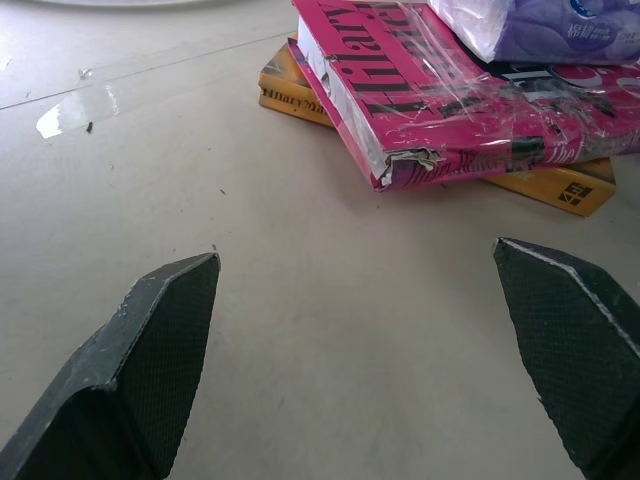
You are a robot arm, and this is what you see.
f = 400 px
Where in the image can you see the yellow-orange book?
(545, 183)
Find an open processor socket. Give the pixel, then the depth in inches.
Not visible.
